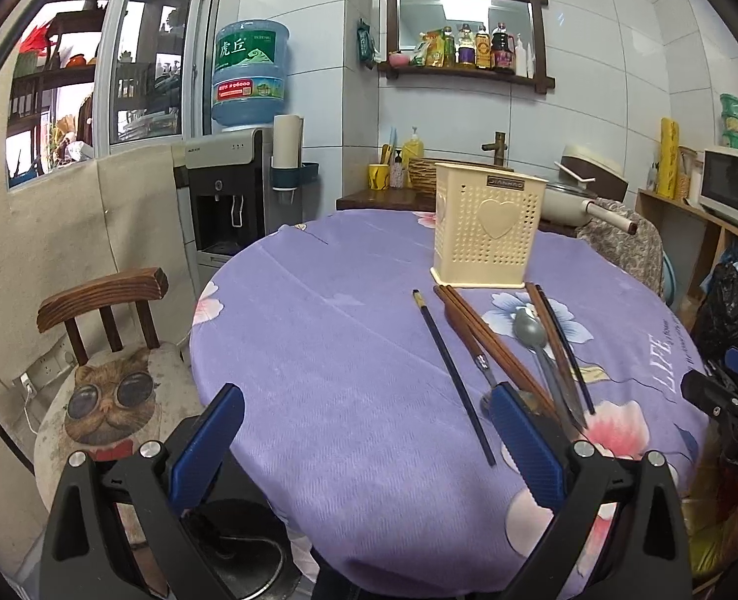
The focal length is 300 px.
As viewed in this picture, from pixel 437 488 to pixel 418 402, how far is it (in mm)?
72

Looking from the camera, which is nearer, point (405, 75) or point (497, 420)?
point (497, 420)

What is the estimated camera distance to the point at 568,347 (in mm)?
261

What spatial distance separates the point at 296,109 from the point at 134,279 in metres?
0.862

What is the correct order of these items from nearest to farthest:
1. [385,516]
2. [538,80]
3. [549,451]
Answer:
[549,451] → [385,516] → [538,80]

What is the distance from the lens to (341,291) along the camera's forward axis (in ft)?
1.194

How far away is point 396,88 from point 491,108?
42.5 cm

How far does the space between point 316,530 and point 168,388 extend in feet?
1.046

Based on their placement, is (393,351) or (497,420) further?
(393,351)

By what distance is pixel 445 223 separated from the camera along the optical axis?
1.157 ft

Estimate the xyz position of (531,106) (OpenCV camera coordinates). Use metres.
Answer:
(0.696, -0.820, 0.959)

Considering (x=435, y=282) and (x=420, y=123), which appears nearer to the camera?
(x=435, y=282)

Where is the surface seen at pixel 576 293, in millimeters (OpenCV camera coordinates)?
(302, -8, 365)

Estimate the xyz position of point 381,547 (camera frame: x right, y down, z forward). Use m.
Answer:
(0.007, 0.127, 0.117)

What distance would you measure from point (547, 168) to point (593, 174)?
0.279m

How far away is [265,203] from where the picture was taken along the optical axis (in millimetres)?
856

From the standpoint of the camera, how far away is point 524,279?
1.347 ft

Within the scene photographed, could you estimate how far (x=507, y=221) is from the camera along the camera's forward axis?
1.116 ft

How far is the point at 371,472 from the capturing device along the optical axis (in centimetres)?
15.9

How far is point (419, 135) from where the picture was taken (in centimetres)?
118.6

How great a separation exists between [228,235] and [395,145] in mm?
811

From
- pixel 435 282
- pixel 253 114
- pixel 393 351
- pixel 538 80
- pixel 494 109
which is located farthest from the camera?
pixel 494 109

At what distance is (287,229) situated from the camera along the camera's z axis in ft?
1.934
